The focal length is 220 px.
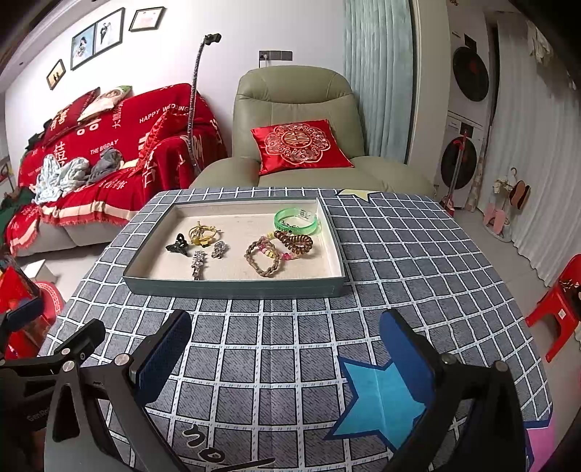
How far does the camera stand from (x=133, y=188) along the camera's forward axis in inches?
35.00

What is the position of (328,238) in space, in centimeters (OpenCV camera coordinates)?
(6.7, -1.4, 33.6)

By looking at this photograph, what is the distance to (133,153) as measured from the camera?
121.0 cm

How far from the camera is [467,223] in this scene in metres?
1.516

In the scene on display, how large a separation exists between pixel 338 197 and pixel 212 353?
41.6cm

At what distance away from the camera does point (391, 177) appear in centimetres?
81.2

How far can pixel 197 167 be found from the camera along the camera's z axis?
0.892m

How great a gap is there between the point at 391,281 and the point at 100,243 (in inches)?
69.88

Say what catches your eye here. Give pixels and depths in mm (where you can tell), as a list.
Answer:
- green bangle [297, 220]
- braided bracelet [264, 256]
- counter [418, 261]: 315 mm

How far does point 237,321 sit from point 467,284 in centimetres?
35.1

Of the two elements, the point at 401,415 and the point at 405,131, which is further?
the point at 405,131

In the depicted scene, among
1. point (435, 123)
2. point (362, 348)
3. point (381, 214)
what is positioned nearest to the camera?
point (362, 348)

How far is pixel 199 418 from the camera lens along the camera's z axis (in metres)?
0.149

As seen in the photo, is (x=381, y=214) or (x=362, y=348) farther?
(x=381, y=214)

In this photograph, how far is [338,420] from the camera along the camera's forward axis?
15.1cm

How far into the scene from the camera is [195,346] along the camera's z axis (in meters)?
0.212

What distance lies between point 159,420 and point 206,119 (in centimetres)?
163.1

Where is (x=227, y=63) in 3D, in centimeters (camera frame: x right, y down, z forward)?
(-43.5, -141.8, 123.8)
